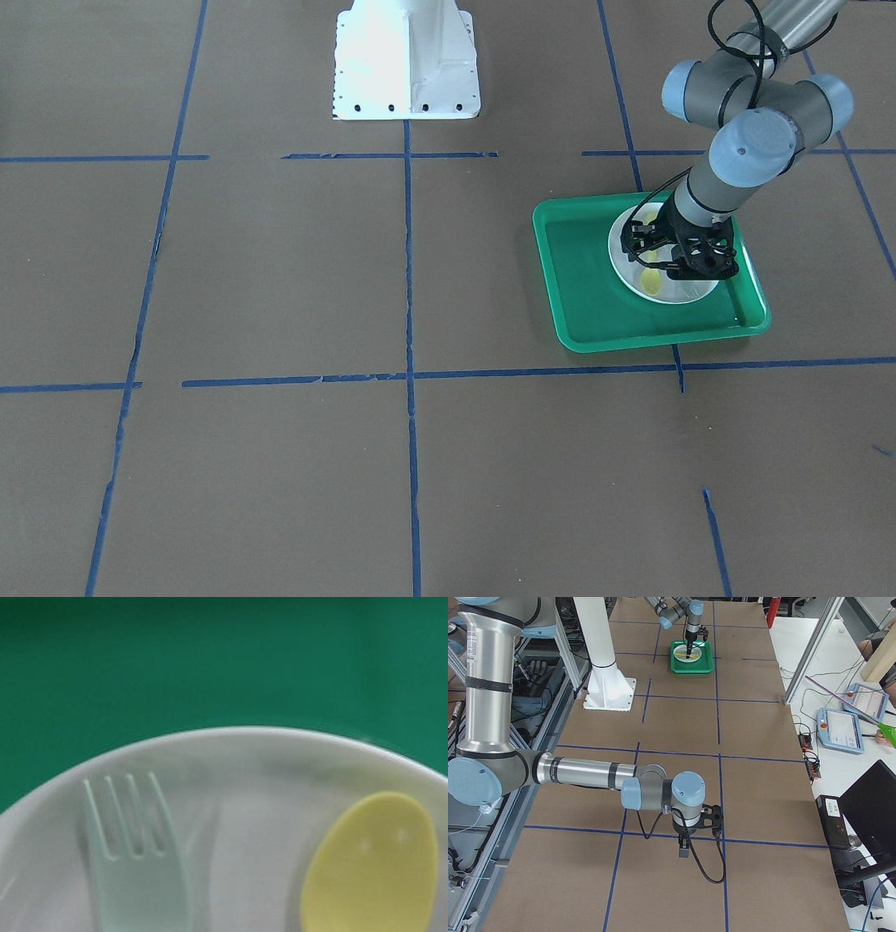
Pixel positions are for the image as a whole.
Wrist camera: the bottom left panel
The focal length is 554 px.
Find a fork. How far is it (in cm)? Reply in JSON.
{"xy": [145, 910], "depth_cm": 14.6}
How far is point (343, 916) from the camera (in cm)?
14.2
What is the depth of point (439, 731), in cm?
14.8
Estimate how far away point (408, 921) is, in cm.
14.2
